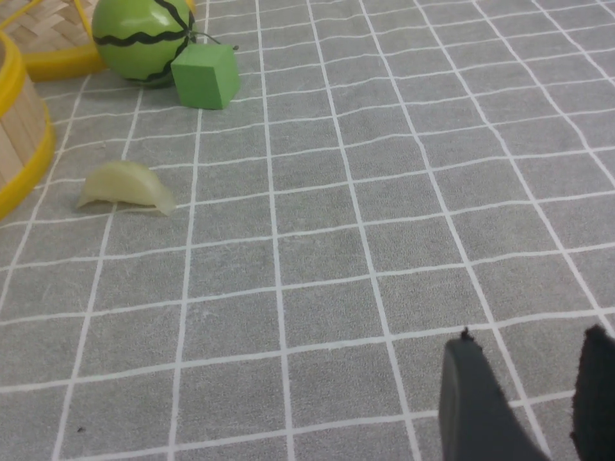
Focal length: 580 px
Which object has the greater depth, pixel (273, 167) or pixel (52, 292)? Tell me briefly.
The more distant is pixel (273, 167).

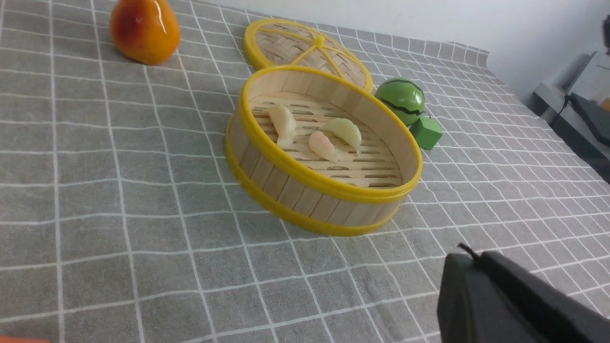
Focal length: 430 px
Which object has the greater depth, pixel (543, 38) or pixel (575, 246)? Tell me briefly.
The more distant is pixel (543, 38).

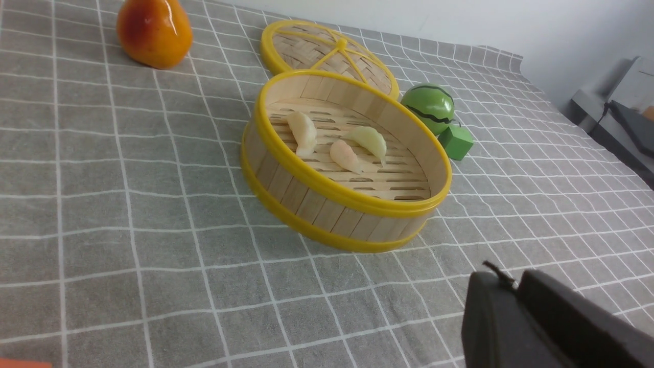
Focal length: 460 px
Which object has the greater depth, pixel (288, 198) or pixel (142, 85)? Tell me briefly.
The more distant is pixel (142, 85).

